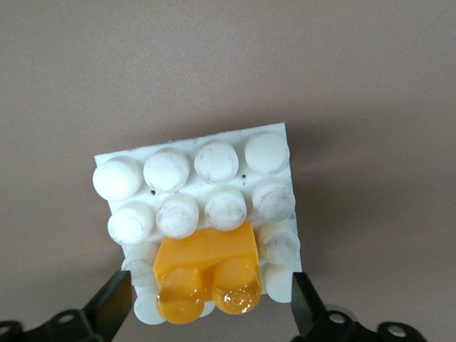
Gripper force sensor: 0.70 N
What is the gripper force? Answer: 0.70 N
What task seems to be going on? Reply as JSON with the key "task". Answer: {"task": "handling or stacking toy building blocks"}
Let me know the depth of the yellow block seen at (207,273). Write numbers in words. Answer: six inches
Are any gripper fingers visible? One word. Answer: Yes
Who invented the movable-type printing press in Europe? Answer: Johannes Gutenberg introduced it in the 15th century.
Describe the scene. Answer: A white toy building block with rows of round studs is in view, with a smaller translucent orange block on top of it near the gripper. Two dark gripper fingers reach in from the bottom corners. The background is a plain greyish-brown surface.
